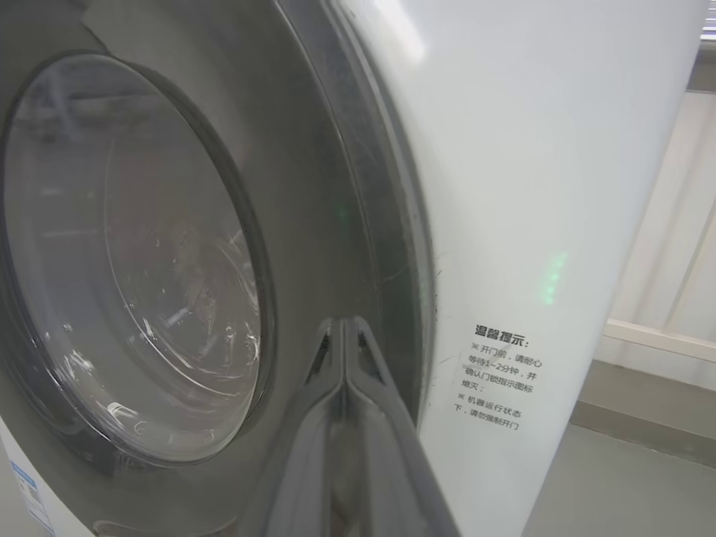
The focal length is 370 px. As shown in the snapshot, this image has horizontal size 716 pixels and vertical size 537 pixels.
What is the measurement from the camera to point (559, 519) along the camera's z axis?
620 mm

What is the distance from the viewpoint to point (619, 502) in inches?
26.15

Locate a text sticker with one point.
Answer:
[500,381]

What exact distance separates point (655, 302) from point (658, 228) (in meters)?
0.205

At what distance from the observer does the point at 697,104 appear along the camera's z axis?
2.781 ft

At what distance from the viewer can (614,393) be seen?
928 mm

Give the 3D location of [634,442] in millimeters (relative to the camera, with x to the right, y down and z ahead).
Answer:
(620, 391, 822)

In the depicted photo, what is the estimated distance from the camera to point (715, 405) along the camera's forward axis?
2.851ft

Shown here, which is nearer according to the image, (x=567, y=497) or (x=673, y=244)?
(x=567, y=497)

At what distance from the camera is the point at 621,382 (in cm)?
96.6

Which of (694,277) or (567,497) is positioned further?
(694,277)

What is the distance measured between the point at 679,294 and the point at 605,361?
0.809 feet

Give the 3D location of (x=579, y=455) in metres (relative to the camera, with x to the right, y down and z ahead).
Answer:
(0.468, 0.397, 0.774)

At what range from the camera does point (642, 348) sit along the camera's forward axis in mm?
1042

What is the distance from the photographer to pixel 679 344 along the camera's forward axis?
102.0 centimetres

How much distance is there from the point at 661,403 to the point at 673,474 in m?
0.204

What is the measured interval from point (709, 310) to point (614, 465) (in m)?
0.519
